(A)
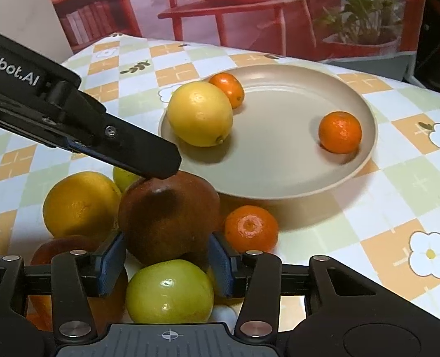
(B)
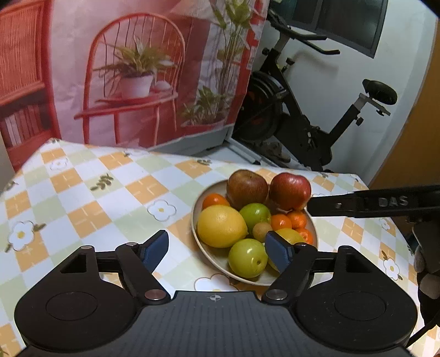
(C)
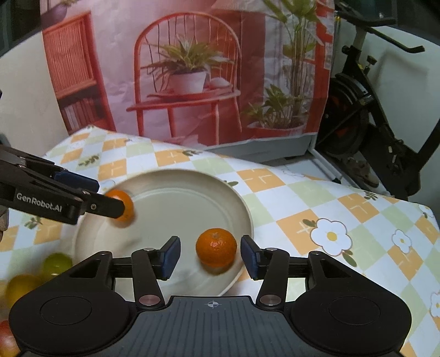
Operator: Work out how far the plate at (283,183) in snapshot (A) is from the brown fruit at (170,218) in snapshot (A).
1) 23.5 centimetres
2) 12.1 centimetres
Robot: 2) 12.1 centimetres
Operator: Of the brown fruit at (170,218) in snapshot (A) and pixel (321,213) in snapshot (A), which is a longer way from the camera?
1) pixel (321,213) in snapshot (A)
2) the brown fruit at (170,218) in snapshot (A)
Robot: 1) pixel (321,213) in snapshot (A)
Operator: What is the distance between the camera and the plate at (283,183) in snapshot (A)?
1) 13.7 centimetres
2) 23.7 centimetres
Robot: 2) 23.7 centimetres
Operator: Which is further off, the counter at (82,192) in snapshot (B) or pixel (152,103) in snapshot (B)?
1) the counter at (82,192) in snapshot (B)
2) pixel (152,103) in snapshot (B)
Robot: 2) pixel (152,103) in snapshot (B)
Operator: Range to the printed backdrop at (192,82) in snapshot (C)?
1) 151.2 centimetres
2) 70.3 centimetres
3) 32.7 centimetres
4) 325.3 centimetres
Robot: 2) 70.3 centimetres
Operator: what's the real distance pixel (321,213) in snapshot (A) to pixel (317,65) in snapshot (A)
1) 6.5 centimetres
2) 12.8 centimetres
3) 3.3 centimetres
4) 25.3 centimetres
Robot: 4) 25.3 centimetres
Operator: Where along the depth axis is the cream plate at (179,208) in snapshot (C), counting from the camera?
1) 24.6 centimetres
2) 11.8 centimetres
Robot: 1) 24.6 centimetres
